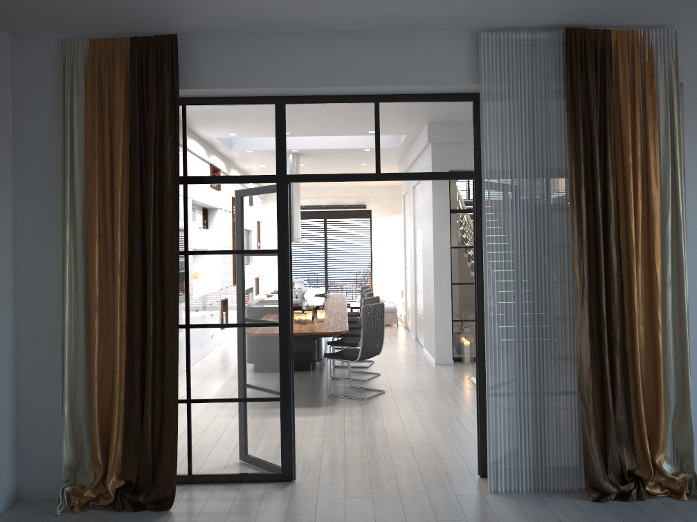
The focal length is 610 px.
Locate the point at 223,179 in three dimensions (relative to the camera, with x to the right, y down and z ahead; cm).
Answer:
(-88, -57, 428)

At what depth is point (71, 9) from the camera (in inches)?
142

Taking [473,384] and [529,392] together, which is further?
[473,384]

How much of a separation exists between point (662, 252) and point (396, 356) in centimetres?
557

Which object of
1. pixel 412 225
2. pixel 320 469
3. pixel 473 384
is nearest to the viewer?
pixel 320 469

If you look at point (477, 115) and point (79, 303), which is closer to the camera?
point (79, 303)

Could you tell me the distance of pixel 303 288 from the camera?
9.81 meters

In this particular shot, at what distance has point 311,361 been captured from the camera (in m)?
8.10

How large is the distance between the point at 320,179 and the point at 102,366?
1.90m

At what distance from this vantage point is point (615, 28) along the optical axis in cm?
408

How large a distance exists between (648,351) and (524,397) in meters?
0.85

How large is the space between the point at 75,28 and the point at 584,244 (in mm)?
3564

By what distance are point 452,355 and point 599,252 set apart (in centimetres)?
479

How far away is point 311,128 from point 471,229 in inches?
191

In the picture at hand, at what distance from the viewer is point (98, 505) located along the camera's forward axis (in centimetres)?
393

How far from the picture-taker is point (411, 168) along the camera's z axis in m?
4.30

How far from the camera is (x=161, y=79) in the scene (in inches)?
157

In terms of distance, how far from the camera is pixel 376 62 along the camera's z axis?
407 cm

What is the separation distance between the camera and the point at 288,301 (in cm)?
429

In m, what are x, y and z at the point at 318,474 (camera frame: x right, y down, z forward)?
(-0.21, 1.54, 4.46)

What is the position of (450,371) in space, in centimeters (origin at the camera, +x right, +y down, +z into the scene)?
(134, 144, 804)

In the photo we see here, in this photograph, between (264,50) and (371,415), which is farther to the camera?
(371,415)

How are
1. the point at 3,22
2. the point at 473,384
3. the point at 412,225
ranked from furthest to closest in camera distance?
the point at 412,225 → the point at 473,384 → the point at 3,22
